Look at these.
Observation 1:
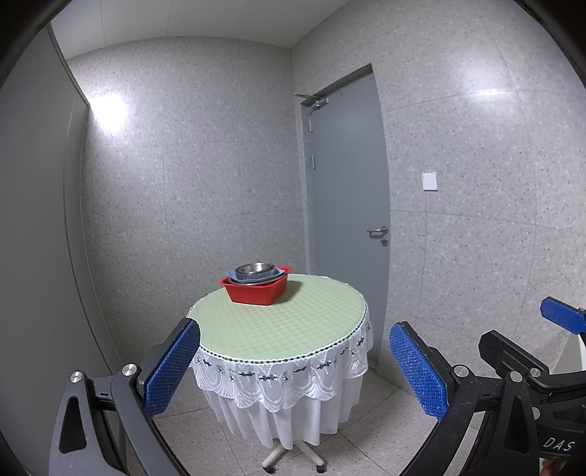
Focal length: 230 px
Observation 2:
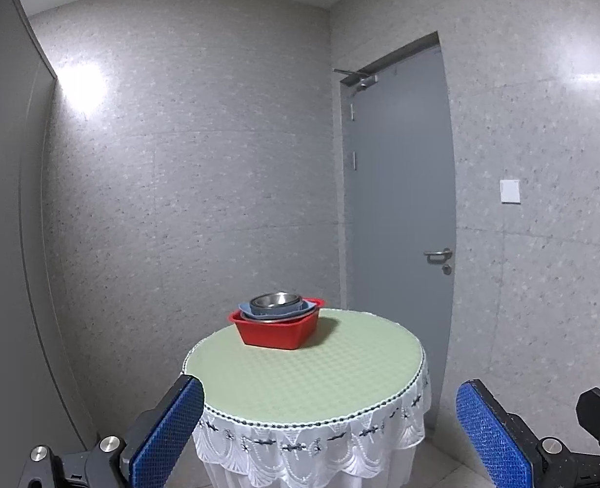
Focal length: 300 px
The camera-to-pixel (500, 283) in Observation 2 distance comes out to 1.04 m.
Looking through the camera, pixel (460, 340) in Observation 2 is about 1.23 m away.
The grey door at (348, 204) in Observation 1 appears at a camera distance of 1.63 m.
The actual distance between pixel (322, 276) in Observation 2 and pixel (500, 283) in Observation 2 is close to 1.30 m.
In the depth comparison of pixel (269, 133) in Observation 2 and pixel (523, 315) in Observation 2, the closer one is pixel (523, 315) in Observation 2.
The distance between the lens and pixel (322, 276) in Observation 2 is 2.15 m.
